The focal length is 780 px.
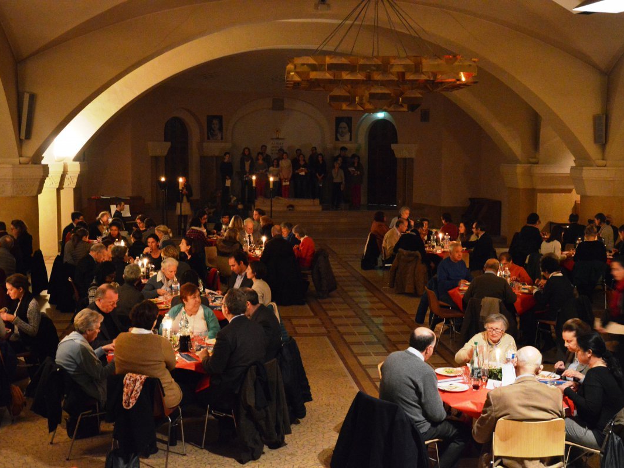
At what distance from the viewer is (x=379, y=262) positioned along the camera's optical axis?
15.2 meters

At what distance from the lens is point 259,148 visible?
23.8m

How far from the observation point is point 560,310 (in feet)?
25.5

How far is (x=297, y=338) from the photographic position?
31.3 feet

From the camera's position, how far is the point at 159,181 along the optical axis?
21860 millimetres

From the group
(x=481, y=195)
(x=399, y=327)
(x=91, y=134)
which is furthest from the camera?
(x=481, y=195)

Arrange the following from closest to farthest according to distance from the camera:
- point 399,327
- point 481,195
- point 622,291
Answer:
point 622,291, point 399,327, point 481,195

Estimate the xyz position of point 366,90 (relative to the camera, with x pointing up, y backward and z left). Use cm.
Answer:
(172, -937, -66)

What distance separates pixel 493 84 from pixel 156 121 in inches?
394

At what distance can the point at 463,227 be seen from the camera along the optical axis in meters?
12.6

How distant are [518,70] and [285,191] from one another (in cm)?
990

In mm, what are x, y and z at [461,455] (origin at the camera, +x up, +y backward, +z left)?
(-1646, -5801, -1114)

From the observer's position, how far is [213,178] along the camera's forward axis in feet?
75.1

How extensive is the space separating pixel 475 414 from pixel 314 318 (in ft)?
18.4

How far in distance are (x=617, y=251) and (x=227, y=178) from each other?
12259 millimetres

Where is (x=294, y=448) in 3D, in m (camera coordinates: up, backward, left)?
(-1.68, -6.11, 0.14)

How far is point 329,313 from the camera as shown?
11.0 meters

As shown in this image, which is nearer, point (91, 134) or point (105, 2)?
point (105, 2)

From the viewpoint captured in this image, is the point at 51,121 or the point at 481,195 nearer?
the point at 51,121

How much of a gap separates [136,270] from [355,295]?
519 centimetres

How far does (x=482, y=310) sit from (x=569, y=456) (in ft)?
8.12

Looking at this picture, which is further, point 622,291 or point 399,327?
point 399,327

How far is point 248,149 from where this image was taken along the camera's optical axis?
22319 millimetres
